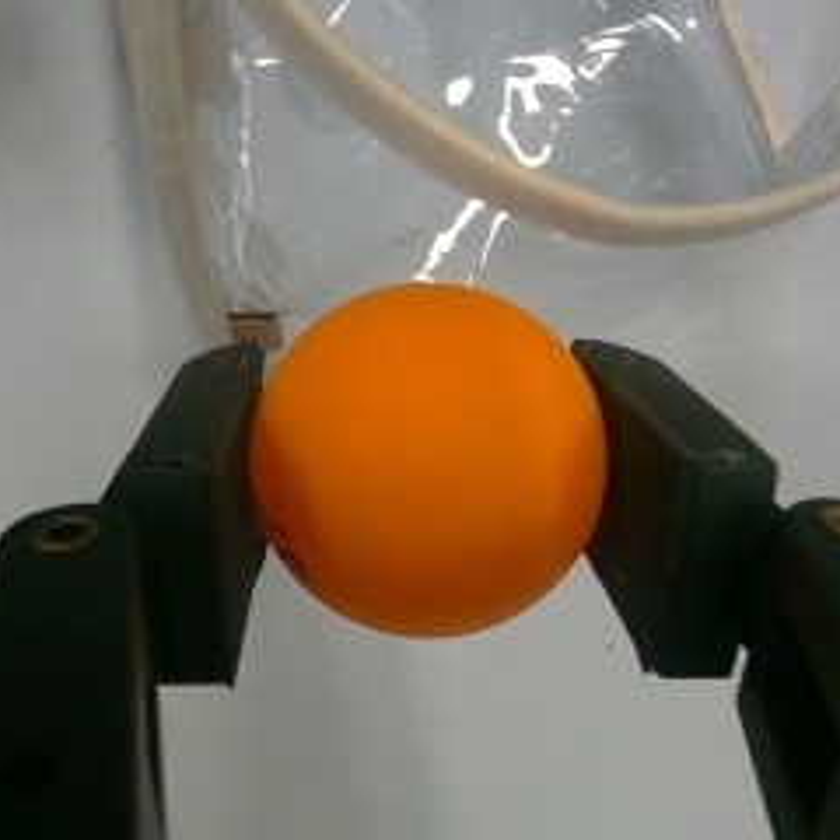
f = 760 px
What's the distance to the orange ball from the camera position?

0.084 m

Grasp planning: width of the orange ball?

0.042 m

